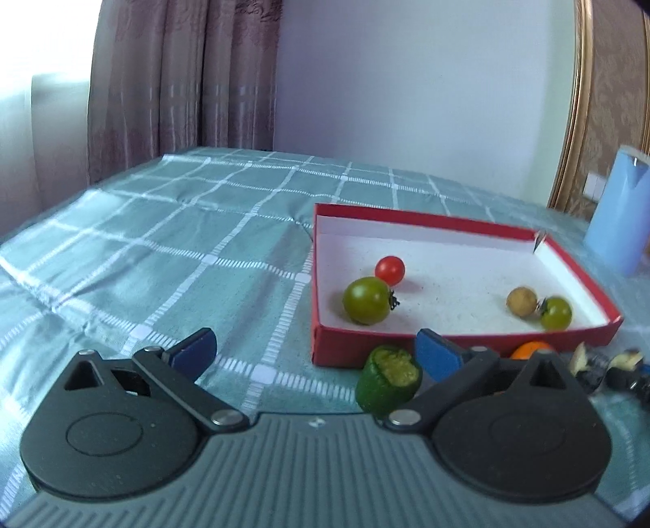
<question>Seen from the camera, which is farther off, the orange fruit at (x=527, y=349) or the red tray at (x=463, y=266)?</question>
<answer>the red tray</answer>
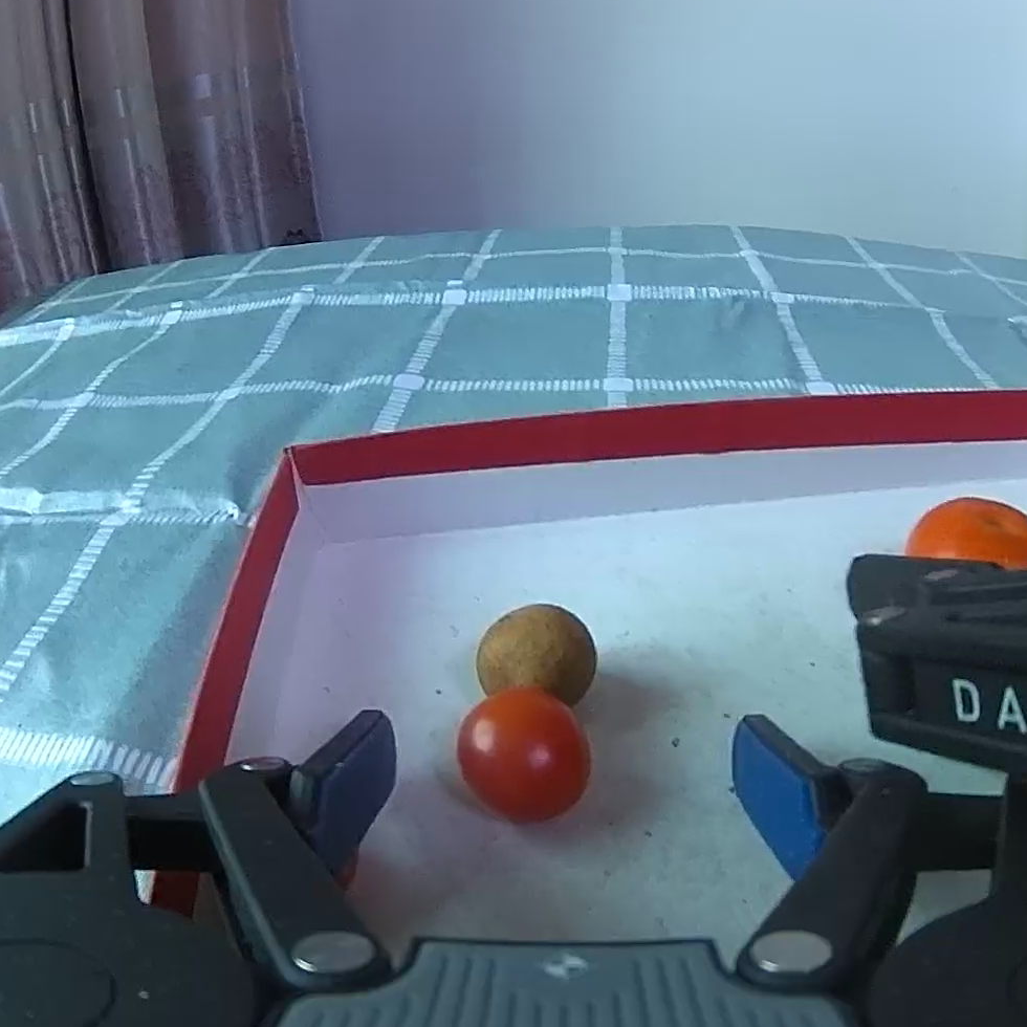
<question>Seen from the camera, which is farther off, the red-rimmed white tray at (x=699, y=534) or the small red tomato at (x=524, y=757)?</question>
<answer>the red-rimmed white tray</answer>
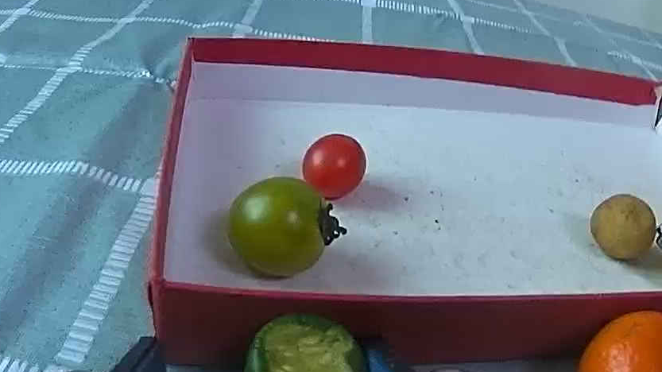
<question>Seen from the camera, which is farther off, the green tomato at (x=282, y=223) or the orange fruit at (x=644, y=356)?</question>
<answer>the green tomato</answer>
